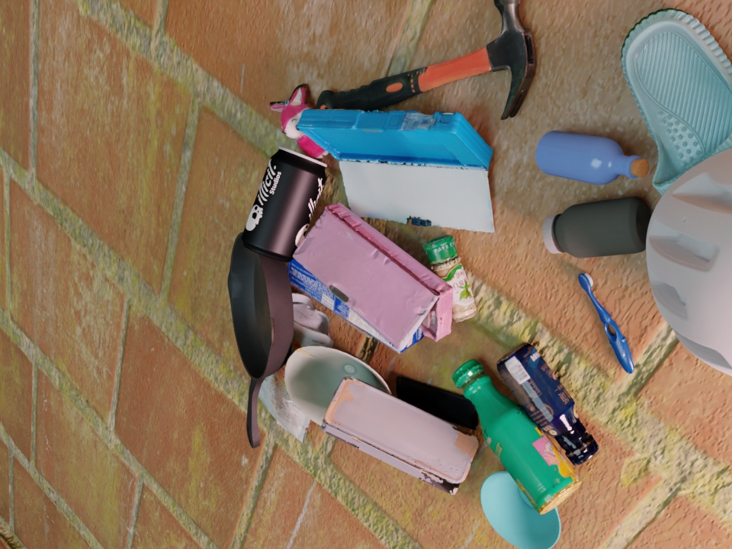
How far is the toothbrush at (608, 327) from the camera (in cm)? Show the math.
Edge pixels: (581, 272), (632, 373)
Actual span parallel to the image plane ≈ 13.1 cm
Span in the image = √((632 − 581)² + (373 − 272)²) = 113 px
Focal length ≈ 700 px
Distance = focal length × actual span / span in the image = 700 × 13.1 / 113 = 81.2 cm
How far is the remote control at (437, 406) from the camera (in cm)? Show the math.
Edge pixels: (395, 387), (478, 417)
Actual span parallel to the image plane ≈ 12.7 cm
Span in the image = √((478 − 395)² + (417 − 387)²) = 88 px
Distance = focal length × actual span / span in the image = 700 × 12.7 / 88 = 101.0 cm
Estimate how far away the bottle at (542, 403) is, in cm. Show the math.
Edge pixels: (511, 352), (588, 460)
Actual span parallel to the image plane ≈ 16.5 cm
Span in the image = √((588 − 511)² + (460 − 352)²) = 133 px
Distance = focal length × actual span / span in the image = 700 × 16.5 / 133 = 86.8 cm
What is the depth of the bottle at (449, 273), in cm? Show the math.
Edge pixels: (436, 238), (466, 320)
Actual span parallel to the image plane ≈ 11.3 cm
Span in the image = √((466 − 436)² + (320 − 238)²) = 87 px
Distance = focal length × actual span / span in the image = 700 × 11.3 / 87 = 90.9 cm
